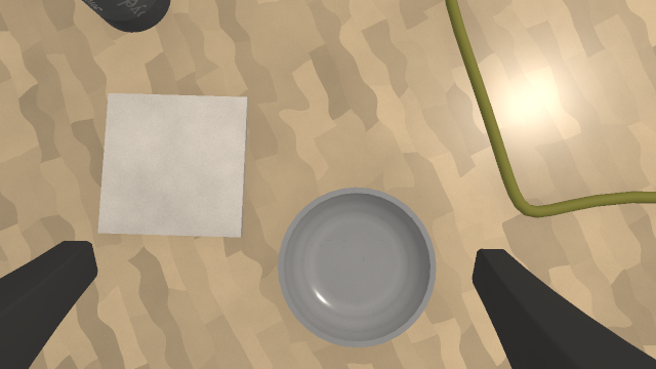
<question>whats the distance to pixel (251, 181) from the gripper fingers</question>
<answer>5.0 in.</answer>
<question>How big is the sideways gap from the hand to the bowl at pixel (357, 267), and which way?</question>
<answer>Around 1.1 in right.</answer>
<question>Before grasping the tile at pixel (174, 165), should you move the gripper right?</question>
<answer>Nope</answer>
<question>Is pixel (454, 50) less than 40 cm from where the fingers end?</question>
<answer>Yep</answer>
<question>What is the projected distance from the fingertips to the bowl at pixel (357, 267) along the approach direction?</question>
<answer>Approx. 3.7 in.</answer>
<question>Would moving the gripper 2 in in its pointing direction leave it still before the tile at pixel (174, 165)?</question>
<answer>Yep</answer>
